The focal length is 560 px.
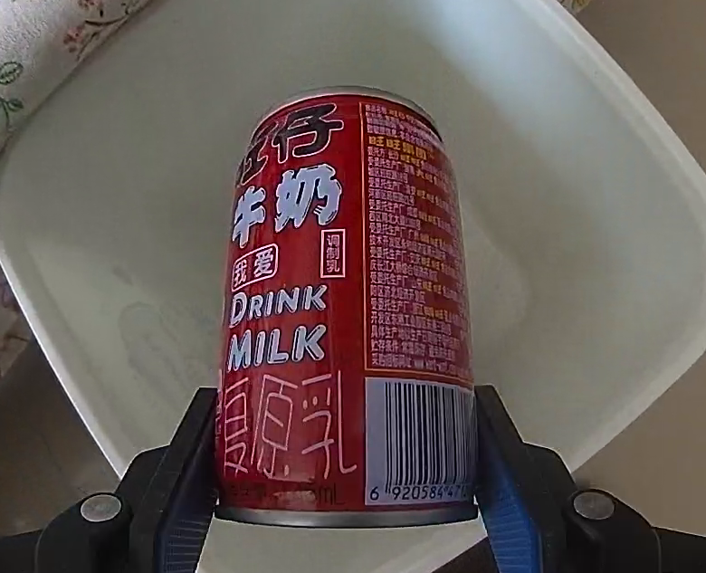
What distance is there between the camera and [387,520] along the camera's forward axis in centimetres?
8.3

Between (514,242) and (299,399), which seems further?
(514,242)

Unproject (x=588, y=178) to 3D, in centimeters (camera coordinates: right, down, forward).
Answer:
(9.5, -4.2, 20.6)

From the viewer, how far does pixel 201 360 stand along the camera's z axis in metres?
0.287

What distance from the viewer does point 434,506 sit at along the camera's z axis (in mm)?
87

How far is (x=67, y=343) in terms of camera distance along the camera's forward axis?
188mm

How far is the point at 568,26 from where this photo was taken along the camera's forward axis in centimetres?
16.8

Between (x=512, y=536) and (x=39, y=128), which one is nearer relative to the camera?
(x=512, y=536)

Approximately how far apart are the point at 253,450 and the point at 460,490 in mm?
37

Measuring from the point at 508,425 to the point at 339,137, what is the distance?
0.209ft

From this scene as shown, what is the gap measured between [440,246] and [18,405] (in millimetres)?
519

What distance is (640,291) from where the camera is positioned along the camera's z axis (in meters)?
0.192

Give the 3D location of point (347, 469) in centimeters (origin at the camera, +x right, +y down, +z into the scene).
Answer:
(-0.1, 2.9, 8.4)

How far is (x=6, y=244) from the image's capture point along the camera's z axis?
18.9 centimetres

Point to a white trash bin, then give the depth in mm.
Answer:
[616, 184], 191 mm

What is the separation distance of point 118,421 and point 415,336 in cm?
13.7

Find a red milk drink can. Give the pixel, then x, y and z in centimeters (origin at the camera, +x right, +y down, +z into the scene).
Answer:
[345, 274], at (-0.1, -0.2, 9.5)

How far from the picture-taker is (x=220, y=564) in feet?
0.579
